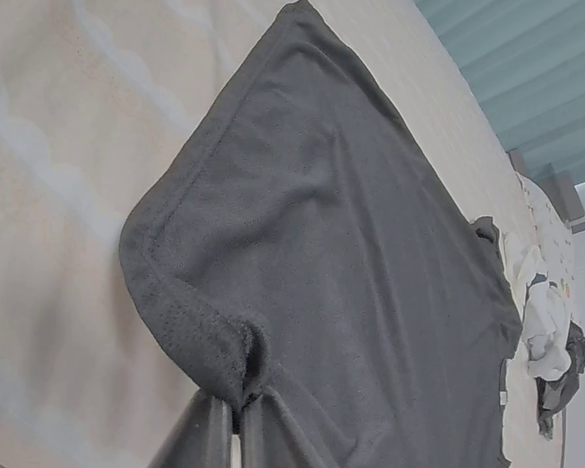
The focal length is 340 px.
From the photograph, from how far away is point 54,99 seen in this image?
0.395 ft

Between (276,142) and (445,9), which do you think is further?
(445,9)

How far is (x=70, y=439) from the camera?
0.098m

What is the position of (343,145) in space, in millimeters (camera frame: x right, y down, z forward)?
(43, -72, 274)

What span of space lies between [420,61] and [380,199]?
545mm

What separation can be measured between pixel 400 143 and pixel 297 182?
0.724 ft

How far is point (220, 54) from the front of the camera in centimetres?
20.8

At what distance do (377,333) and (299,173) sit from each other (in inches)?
5.07

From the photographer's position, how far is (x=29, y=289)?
0.099 m

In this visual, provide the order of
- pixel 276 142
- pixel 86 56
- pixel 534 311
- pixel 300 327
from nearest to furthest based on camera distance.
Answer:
1. pixel 86 56
2. pixel 300 327
3. pixel 276 142
4. pixel 534 311

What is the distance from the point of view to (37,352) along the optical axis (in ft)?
0.315

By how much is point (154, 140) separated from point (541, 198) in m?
1.616

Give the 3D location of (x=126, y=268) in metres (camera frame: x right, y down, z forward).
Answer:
(-0.066, 0.015, 0.124)

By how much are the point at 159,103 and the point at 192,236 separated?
7.7 centimetres

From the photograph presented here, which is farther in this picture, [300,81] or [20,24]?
[300,81]

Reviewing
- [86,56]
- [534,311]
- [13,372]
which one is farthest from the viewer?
[534,311]

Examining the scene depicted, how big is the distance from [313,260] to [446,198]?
307 mm

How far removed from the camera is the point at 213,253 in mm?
157

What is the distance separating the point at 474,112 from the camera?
1.031 m

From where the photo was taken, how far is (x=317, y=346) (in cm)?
19.6

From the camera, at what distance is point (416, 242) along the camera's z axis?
1.096 ft

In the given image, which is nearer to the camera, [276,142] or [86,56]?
[86,56]

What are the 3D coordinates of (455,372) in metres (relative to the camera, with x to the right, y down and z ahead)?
(0.179, 0.148, 0.341)
